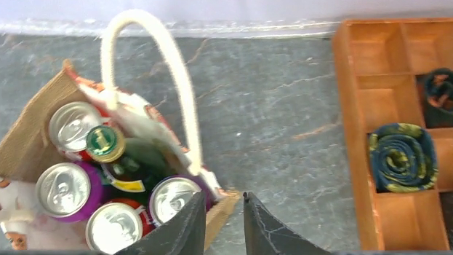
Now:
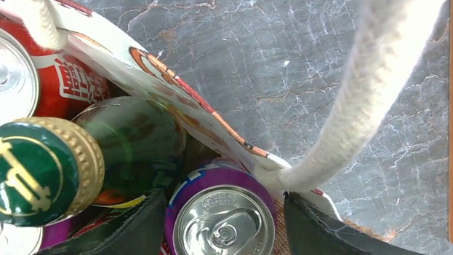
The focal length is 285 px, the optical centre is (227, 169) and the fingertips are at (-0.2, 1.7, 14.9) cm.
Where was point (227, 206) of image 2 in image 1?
[180, 189]
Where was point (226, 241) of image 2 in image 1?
[178, 207]
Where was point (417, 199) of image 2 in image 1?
[334, 226]
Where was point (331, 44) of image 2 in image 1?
[266, 124]
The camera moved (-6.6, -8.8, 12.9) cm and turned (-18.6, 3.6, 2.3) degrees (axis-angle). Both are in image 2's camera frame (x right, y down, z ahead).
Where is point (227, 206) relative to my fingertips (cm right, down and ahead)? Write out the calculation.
In image 1: (180, 189)
Lens distortion: small
With the camera's turn undone = (180, 189) rotated by (18.6, -3.6, -2.3) degrees = (159, 97)
Shift in y = 97 − 206 = -109 px
Pixels from centre = 97 − 169 = -72 px
Depth = (focal length × move down − pixels from centre × move ahead) ÷ shift = (285 × (-8.8) − (-72) × 12.9) ÷ (-109) = (-2508 − (-928.8)) ÷ (-109) = -1579.2 ÷ (-109) = 14.5 cm
Right of the camera = (x − centre x) × depth ÷ focal length = (227 − 227) × 14.5 ÷ 285 = 0.0 cm
Down from the camera = (y − centre y) × depth ÷ focal length = (206 − 169) × 14.5 ÷ 285 = 1.9 cm
From the fingertips = (right, down, depth) − fingertips = (0.0, 1.9, 14.5) − (-0.2, 1.7, 14.9) = (0.2, 0.2, -0.4) cm
Between the fingers? yes
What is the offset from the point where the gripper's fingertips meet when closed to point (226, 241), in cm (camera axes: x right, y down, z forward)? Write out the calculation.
In image 1: (178, 207)
Lens distortion: small
With the camera's turn undone = (178, 207) rotated by (18.6, -3.6, -2.3) degrees = (158, 116)
Shift in y = 116 − 241 = -125 px
Pixels from centre = 116 − 169 = -53 px
Depth = (focal length × move down − pixels from centre × move ahead) ÷ shift = (285 × (-8.8) − (-53) × 12.9) ÷ (-125) = (-2508 − (-683.7)) ÷ (-125) = -1824.3 ÷ (-125) = 14.6 cm
Right of the camera = (x − centre x) × depth ÷ focal length = (226 − 227) × 14.6 ÷ 285 = -0.1 cm
Down from the camera = (y − centre y) × depth ÷ focal length = (241 − 169) × 14.6 ÷ 285 = 3.7 cm
From the fingertips = (right, down, depth) − fingertips = (-0.1, 3.7, 14.6) − (-0.2, 1.7, 14.9) = (0.1, 2.0, -0.3) cm
Between the fingers? maybe
